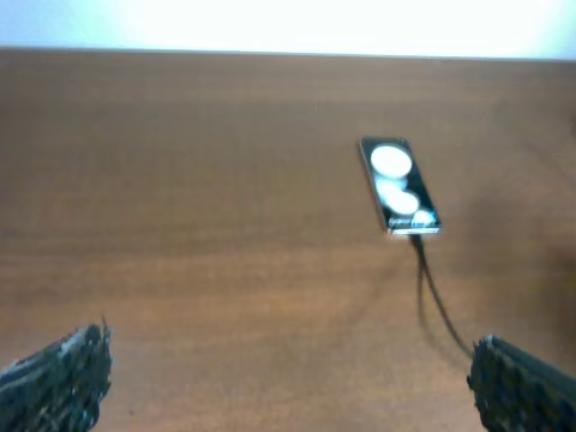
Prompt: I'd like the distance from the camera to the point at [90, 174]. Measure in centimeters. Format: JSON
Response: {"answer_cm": 47.1}

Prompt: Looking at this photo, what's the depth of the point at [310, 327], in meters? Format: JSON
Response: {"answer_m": 0.374}

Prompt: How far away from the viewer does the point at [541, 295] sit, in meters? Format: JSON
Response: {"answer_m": 0.417}

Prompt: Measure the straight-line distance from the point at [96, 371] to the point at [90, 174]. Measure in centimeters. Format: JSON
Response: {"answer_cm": 42.6}

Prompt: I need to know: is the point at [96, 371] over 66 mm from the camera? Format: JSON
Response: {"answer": true}

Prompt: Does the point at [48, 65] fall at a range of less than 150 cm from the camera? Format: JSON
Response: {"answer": true}

